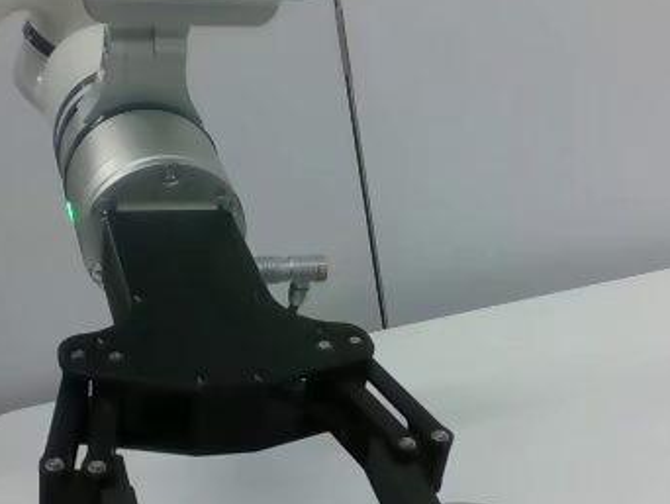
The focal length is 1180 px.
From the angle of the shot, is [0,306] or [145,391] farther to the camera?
[0,306]

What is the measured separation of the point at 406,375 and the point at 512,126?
0.746 feet

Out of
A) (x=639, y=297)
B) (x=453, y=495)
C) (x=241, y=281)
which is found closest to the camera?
(x=241, y=281)

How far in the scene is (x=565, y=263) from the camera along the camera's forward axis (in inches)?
35.14

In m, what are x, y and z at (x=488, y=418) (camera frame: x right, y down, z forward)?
(0.083, 0.090, 0.645)

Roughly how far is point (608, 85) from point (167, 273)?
1.809 feet

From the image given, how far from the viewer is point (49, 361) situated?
0.843 metres

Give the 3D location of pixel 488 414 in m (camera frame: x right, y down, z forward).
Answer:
(0.083, 0.088, 0.648)

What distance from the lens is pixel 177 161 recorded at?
426mm

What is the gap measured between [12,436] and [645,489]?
0.385 meters

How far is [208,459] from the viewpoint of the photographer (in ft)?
2.120

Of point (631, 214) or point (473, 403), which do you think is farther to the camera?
point (631, 214)

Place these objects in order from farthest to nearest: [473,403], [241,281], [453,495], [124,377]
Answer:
[473,403]
[453,495]
[241,281]
[124,377]

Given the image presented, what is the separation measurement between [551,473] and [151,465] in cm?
22.0

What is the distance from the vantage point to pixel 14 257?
82.2 cm

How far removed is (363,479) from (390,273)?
0.985ft

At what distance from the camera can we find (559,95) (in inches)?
33.65

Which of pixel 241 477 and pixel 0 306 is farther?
pixel 0 306

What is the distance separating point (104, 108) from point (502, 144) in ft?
1.489

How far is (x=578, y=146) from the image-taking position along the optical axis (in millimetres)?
867

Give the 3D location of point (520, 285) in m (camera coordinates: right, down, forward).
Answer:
(0.137, 0.025, 0.894)

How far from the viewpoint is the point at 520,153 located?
0.864 m

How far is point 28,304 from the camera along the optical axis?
832 millimetres
